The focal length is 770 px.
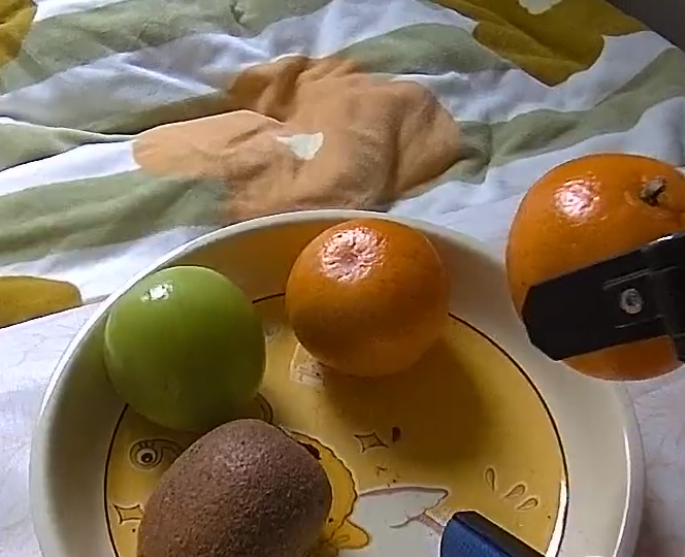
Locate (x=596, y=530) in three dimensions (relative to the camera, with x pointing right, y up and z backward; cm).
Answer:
(8.3, -7.8, -22.7)

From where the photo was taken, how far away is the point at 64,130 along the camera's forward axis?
2.284ft

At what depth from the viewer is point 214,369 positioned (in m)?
0.246

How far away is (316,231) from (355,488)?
0.104 metres

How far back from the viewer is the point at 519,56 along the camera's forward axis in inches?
31.03

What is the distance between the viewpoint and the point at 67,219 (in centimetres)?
58.9

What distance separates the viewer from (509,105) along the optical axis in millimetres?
719

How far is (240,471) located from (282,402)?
0.067m

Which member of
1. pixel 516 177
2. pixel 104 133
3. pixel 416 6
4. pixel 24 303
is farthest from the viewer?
pixel 416 6

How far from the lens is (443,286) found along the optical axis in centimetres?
27.2

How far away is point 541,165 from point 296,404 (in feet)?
1.465

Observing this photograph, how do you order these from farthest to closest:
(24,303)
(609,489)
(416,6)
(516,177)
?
(416,6), (516,177), (24,303), (609,489)

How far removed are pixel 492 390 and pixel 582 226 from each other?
0.116m

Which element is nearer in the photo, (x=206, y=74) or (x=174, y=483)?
(x=174, y=483)

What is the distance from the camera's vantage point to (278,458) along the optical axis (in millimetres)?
217

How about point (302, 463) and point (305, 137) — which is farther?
point (305, 137)

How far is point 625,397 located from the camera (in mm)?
250

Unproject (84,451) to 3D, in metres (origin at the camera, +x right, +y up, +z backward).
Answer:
(-0.087, -0.058, -0.246)

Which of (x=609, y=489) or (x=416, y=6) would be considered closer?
(x=609, y=489)

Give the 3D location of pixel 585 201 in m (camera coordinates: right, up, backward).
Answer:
(0.059, 0.019, -0.180)

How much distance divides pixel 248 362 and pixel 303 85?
1.735 feet

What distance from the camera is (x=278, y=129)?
27.39 inches
